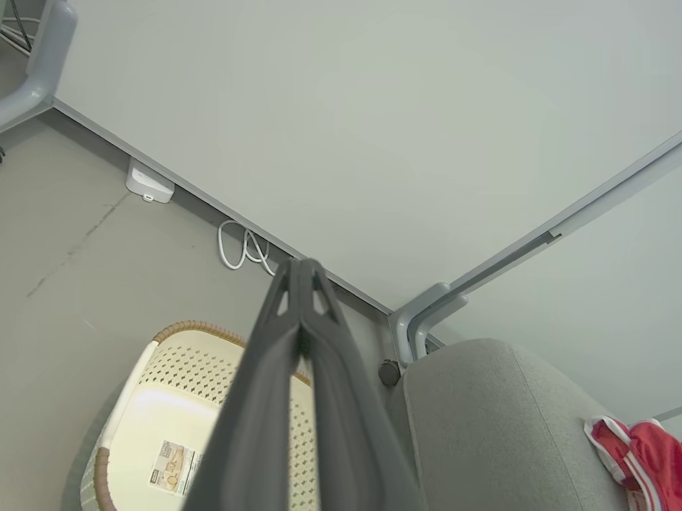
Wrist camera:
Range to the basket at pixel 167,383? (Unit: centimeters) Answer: The camera is 48.2 centimeters from the basket at pixel 167,383.
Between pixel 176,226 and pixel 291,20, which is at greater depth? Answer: Farther: pixel 176,226
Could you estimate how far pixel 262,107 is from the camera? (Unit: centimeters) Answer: Its depth is about 60.1 centimeters.
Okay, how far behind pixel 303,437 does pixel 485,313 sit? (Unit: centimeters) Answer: Pixel 485,313 is farther by 49.2 centimeters.
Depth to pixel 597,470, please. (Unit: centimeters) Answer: Roughly 49.9 centimeters.
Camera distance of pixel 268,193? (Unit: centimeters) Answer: Depth: 71.5 centimeters.
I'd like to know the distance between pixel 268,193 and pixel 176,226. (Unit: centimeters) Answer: Around 20.8 centimeters.
